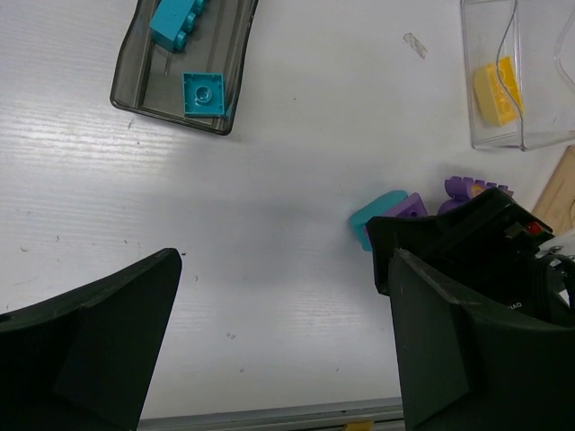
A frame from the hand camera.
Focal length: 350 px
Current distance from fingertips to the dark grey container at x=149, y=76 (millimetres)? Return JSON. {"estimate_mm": 216}
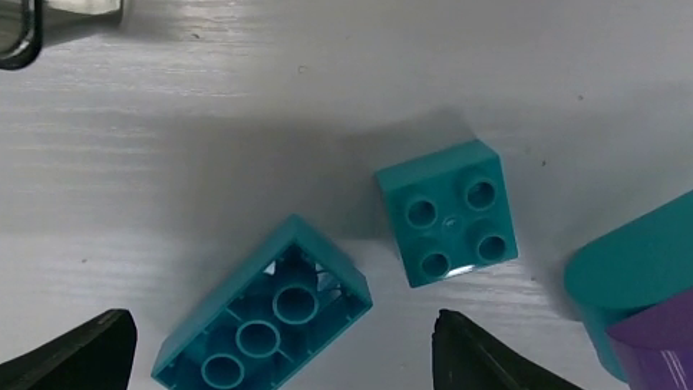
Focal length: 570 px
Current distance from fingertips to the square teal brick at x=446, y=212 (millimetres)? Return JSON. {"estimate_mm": 58}
